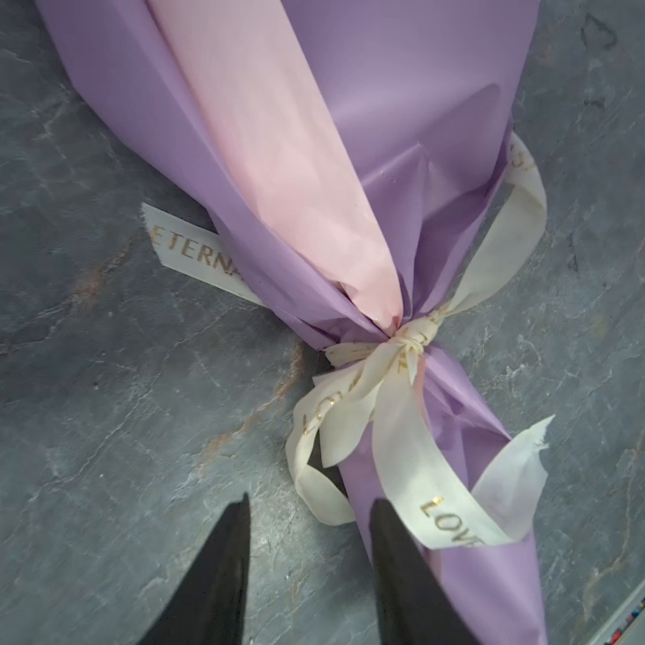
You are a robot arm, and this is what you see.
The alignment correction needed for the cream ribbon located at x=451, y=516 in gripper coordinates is 5.3 cm to the right and 2.7 cm down.
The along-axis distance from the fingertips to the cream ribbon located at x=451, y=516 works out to 2.2 cm.
